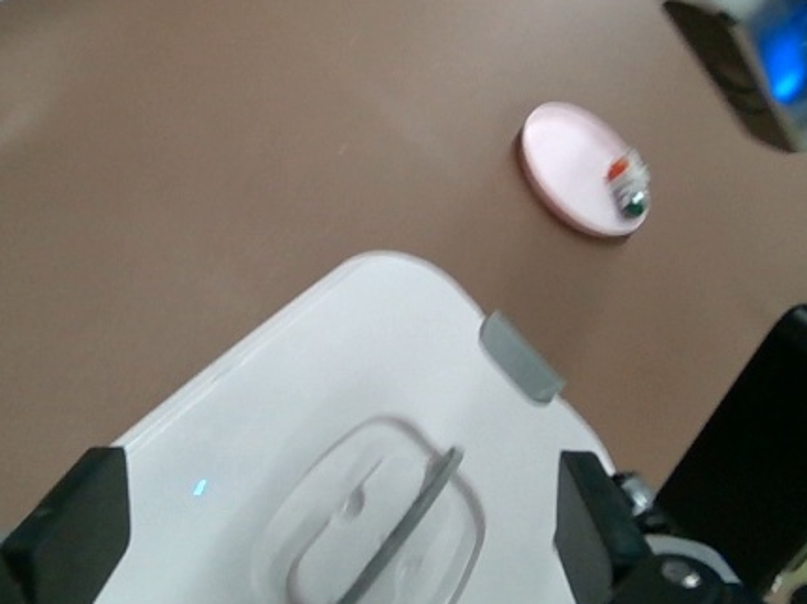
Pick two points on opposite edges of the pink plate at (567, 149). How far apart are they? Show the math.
True size ~ 18.4 cm
Edge pixels: (528, 116), (638, 227)
Apparent size = sqrt((638 - 528)**2 + (227 - 116)**2) = 156 px
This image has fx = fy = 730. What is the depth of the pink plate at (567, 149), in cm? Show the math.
Depth = focal length * true size / apparent size = 730 * 18.4 / 156 = 86.1 cm
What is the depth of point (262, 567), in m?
0.327
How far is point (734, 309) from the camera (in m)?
0.886
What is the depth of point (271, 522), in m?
0.340
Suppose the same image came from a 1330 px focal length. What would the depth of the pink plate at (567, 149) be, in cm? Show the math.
Depth = focal length * true size / apparent size = 1330 * 18.4 / 156 = 156.9 cm
